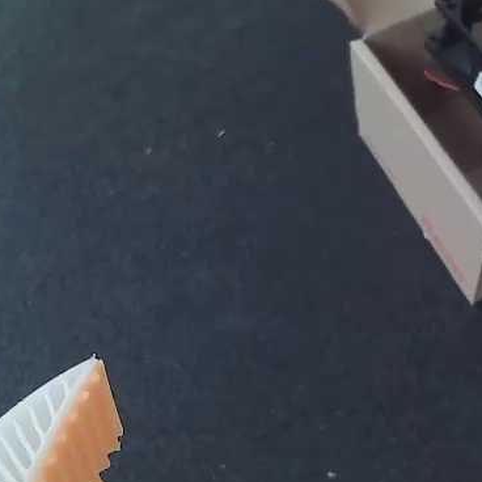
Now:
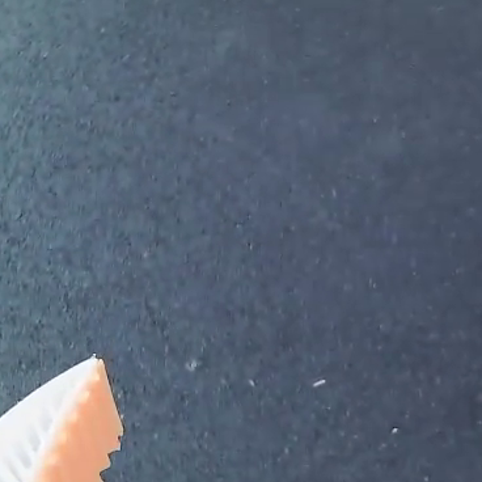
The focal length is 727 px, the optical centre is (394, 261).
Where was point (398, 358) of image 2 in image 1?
[262, 109]
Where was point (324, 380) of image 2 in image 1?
[223, 132]
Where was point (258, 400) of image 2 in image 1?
[188, 154]
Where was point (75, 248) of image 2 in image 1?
[69, 125]
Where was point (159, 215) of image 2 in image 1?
[115, 92]
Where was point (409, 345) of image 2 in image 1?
[267, 101]
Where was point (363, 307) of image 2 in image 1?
[236, 93]
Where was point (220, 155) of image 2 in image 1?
[143, 56]
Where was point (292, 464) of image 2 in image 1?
[214, 179]
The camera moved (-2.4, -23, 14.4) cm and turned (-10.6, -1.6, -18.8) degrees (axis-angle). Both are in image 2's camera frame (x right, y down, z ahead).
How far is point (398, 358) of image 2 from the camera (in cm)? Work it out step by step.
Match in image 1: (262, 109)
Lens distortion: too large to triangulate
Depth ~ 27.2 cm
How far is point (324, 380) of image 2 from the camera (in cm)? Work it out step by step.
Match in image 1: (223, 132)
Lens distortion: too large to triangulate
Depth ~ 26.8 cm
